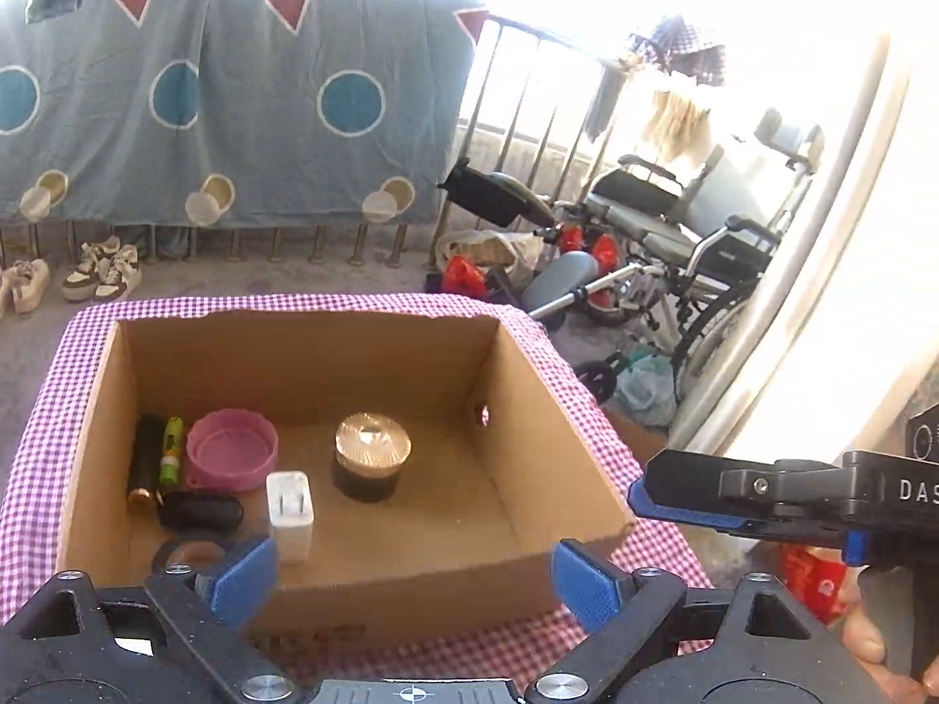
If a hook dragged the green tube horizontally until it reached the nearer side edge of the picture, would it move left or right?
Left.
In standard image coordinates, where y grows downward, which of the wheelchair or the shiny ribbed lid at column 371, row 457 has the larger y value?
The shiny ribbed lid.
If a wiper moved leftward across the whole photo, which would it pass later, the green tube or the shiny ribbed lid at column 371, row 457?
The green tube.
Is pulling the shiny ribbed lid at column 371, row 457 to the right in the photo a way to move it away from the wheelchair?
No.
If a fog effect that thickens with distance were added to this image, which of the wheelchair or the white charger would look more washed out?
The wheelchair.
Which direction, left or right, would a camera pan that heads away from the wheelchair?
Left.
